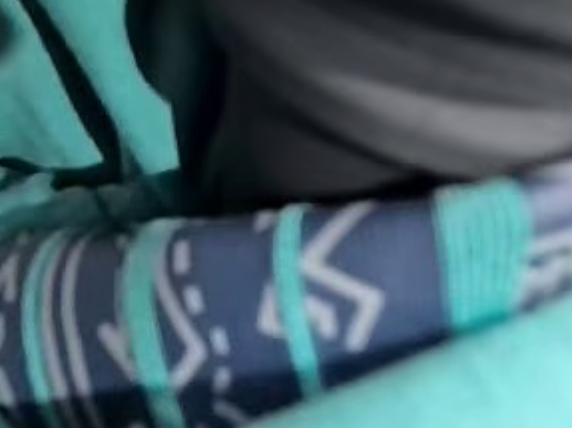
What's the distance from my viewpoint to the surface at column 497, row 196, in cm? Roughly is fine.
About 6 centimetres.
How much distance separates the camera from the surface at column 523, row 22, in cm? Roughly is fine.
6 centimetres, roughly.
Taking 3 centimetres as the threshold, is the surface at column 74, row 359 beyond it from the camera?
yes
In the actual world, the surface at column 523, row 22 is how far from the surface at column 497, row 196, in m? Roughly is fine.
0.02 metres
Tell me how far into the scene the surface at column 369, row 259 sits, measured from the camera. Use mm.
Looks like 63 millimetres.
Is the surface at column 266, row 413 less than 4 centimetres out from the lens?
no
